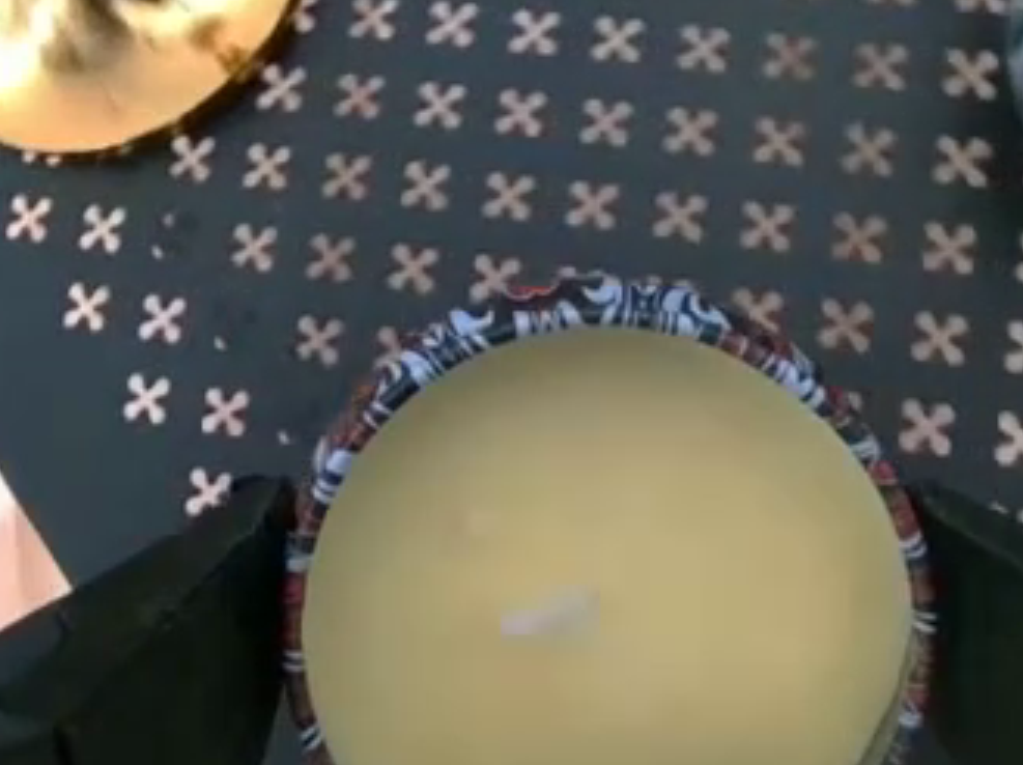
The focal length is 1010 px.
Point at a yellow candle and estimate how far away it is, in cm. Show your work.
Pixel: (607, 614)
Edge pixels: (303, 615), (909, 615)
Span in pixels = 909 − 303 = 606 px
Physical span ≈ 5.5 cm
Depth = focal length × physical span / span in pixels = 1010 × 5.5 / 606 = 9.2 cm
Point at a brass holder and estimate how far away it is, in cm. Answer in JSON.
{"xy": [69, 69], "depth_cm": 13.5}
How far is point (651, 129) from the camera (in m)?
0.132
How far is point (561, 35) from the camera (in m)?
0.135
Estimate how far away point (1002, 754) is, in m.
0.085
